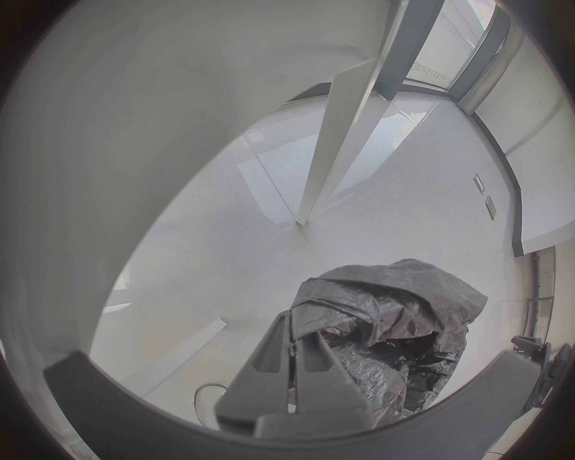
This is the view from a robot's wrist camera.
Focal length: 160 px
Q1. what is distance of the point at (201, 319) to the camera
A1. Around 32.1 centimeters

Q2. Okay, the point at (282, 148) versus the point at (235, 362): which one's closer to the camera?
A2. The point at (235, 362)

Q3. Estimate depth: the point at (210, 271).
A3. Around 35.1 centimeters

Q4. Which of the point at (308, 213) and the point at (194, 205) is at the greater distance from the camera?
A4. The point at (194, 205)

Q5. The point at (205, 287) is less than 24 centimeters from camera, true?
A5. No

